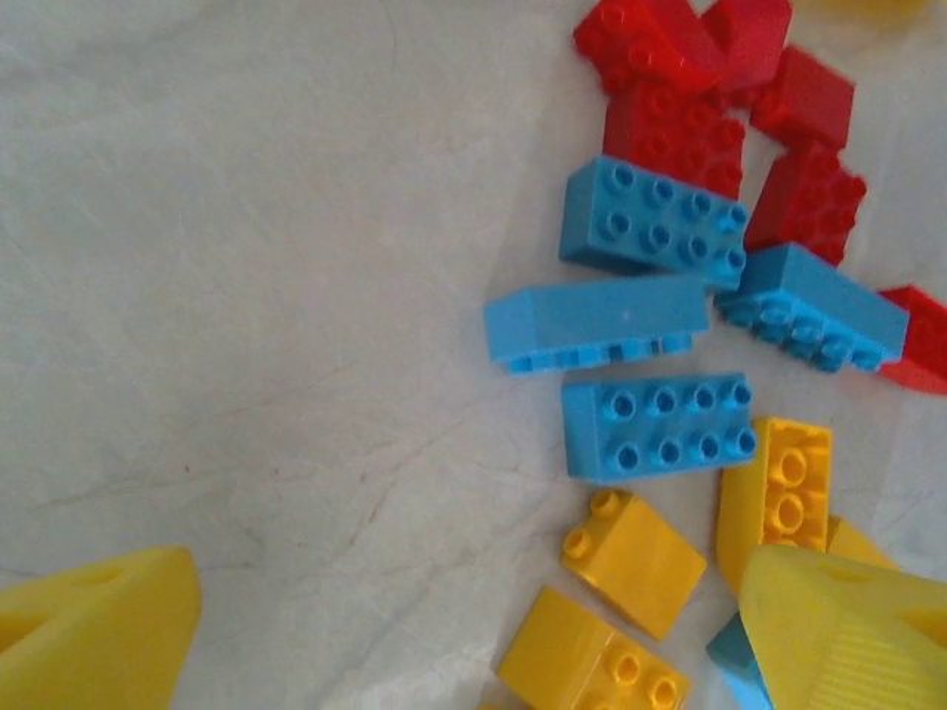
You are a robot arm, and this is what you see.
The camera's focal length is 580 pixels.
If rows were numbered upward starting from the bottom edge, which of the blue brick at (x=796, y=303) or the six-stud yellow brick at (x=774, y=496) would be in a higher-numbered row?
the blue brick
If I widen the canvas only on the side where the six-stud yellow brick at (x=774, y=496) lies relative to the gripper, do I extend the right or left edge?
right
Looking from the bottom of the picture upward, is the blue brick at (x=796, y=303) seen earlier than the six-stud yellow brick at (x=774, y=496)?
no
In a left-right flipped copy of this image, is the six-stud yellow brick at (x=774, y=496) to the right or left of the gripper?
left
